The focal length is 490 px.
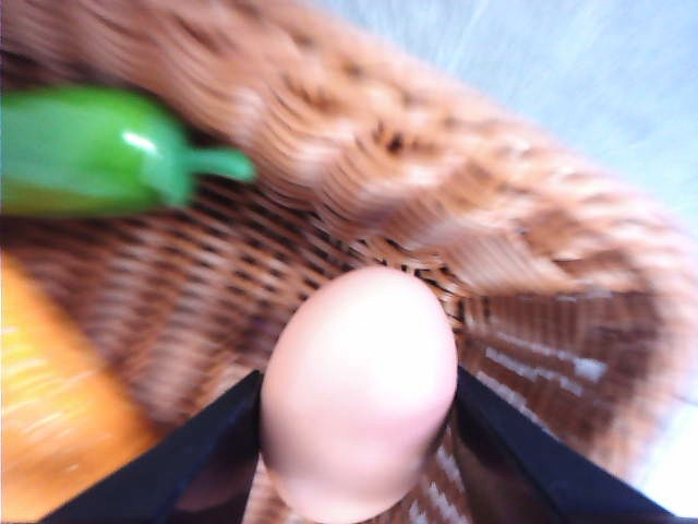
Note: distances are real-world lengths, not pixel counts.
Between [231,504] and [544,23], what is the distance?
16.1cm

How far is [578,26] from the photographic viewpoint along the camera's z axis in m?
0.160

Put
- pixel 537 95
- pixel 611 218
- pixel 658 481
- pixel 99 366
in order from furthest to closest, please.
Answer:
pixel 658 481, pixel 537 95, pixel 99 366, pixel 611 218

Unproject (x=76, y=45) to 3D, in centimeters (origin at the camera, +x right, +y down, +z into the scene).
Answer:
(-6.7, -5.1, 11.7)

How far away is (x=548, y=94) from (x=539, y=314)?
0.241ft

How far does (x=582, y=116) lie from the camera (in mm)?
166

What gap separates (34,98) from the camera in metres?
0.115

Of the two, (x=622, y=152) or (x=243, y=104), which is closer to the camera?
(x=243, y=104)

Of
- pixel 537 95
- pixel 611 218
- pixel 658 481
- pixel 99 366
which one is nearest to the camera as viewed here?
pixel 611 218

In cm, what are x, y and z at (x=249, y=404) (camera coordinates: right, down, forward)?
(-2.4, 3.0, 10.5)

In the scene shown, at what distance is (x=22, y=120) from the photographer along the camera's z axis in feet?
0.374

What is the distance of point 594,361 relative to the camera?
13.0 centimetres

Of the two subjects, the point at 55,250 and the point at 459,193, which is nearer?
the point at 459,193

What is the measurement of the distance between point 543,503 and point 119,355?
0.434ft

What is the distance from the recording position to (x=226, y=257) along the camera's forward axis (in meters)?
0.156

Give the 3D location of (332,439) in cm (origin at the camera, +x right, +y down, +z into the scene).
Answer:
(-0.6, 3.6, 10.0)

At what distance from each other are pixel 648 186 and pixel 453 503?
0.406 feet

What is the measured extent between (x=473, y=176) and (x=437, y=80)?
0.070 feet

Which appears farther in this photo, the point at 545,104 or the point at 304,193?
the point at 545,104

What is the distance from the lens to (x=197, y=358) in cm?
16.2

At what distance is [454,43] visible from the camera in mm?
158

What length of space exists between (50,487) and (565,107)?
184 mm

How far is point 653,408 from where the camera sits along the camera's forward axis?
0.117 meters
